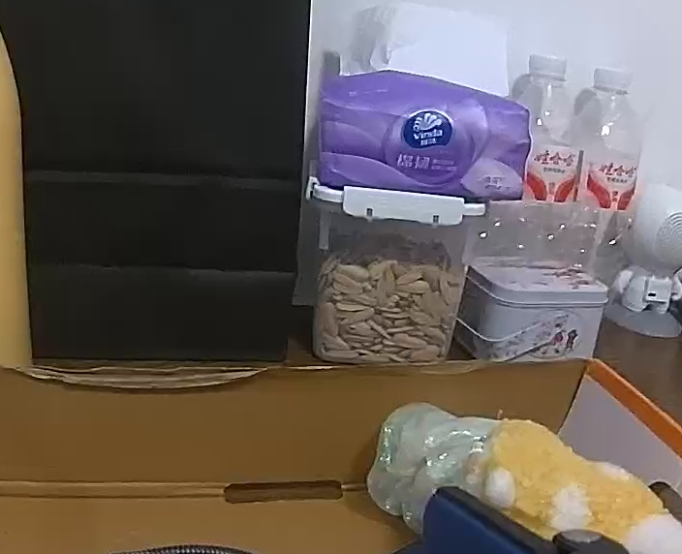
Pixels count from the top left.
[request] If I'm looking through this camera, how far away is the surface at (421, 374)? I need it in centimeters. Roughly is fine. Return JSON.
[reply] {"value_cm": 34}
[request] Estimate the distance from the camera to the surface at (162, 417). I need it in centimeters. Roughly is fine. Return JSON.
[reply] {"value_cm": 31}
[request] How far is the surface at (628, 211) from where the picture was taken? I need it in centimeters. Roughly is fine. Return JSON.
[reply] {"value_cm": 60}
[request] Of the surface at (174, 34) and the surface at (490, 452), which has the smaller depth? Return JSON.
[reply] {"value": "surface at (490, 452)"}
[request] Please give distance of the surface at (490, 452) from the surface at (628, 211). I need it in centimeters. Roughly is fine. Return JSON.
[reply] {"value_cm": 42}
